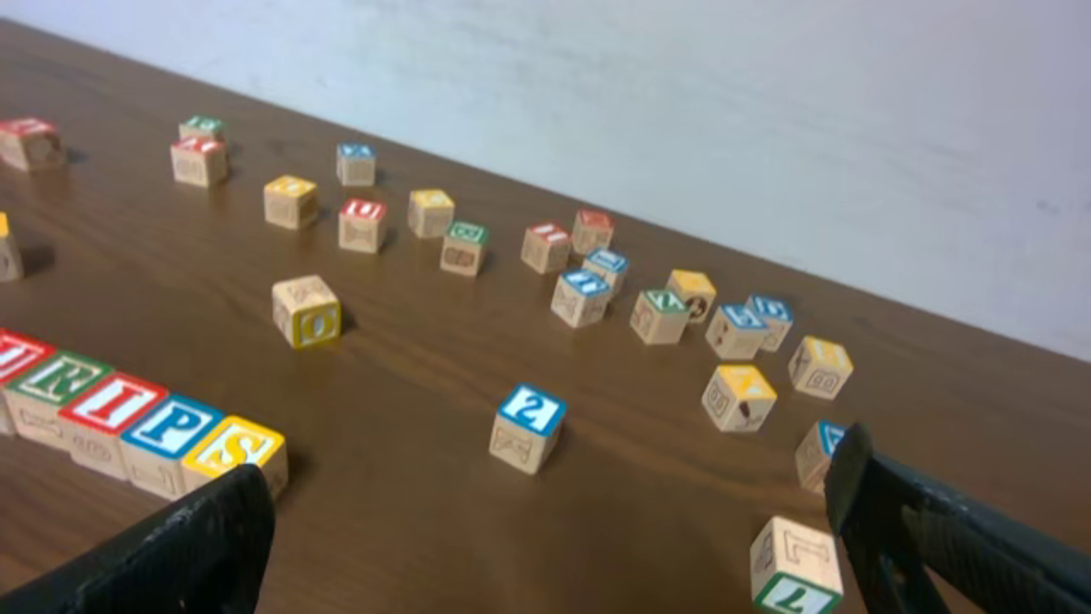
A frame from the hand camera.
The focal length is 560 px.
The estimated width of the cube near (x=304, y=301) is 40 mm.
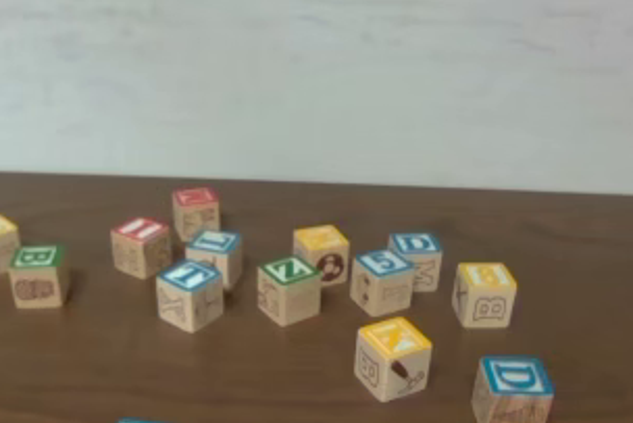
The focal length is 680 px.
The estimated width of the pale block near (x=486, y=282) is 37 mm.
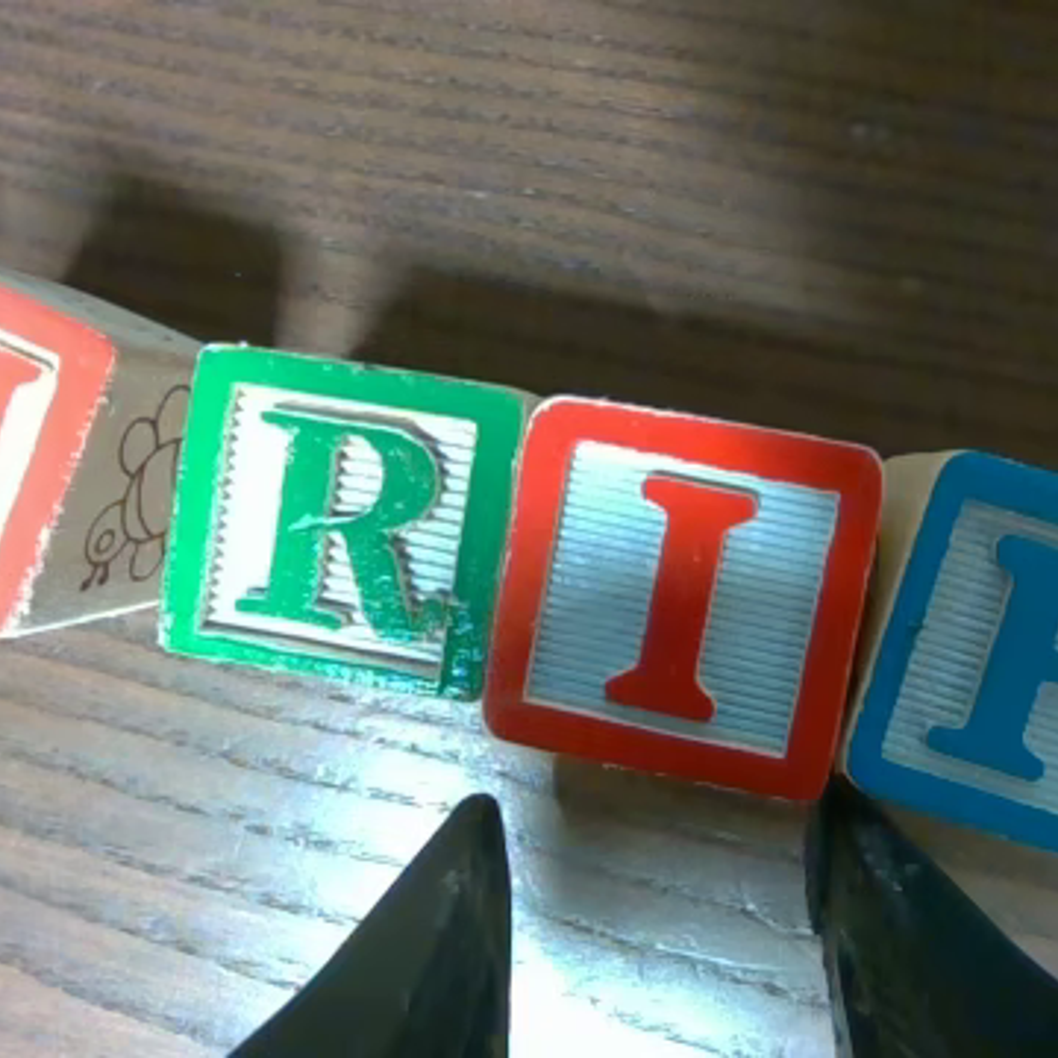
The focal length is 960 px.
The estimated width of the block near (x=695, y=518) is 29 mm.
